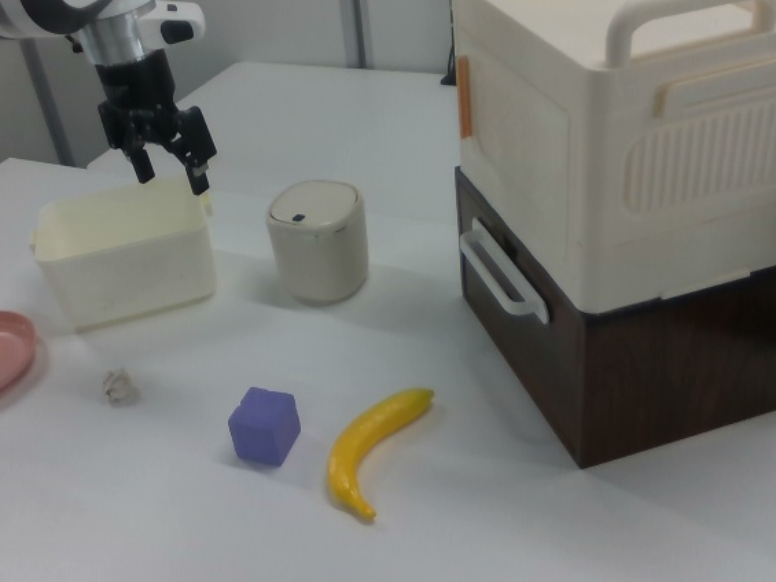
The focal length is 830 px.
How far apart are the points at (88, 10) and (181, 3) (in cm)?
14.5
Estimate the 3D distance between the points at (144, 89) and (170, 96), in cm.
3.4
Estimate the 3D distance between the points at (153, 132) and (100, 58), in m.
0.099
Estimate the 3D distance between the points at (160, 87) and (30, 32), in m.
0.159
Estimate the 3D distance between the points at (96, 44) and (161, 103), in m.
0.090
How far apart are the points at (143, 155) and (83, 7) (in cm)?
26.0
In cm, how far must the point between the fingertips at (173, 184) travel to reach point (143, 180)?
4.4
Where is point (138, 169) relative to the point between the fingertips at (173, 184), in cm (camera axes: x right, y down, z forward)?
-4.4, -1.9, 0.7
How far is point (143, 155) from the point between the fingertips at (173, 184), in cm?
5.3
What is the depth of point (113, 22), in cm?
83.4
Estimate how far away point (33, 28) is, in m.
0.755
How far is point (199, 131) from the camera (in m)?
0.905
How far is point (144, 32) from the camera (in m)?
0.849
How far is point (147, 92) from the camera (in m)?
0.885
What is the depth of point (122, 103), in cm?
89.0
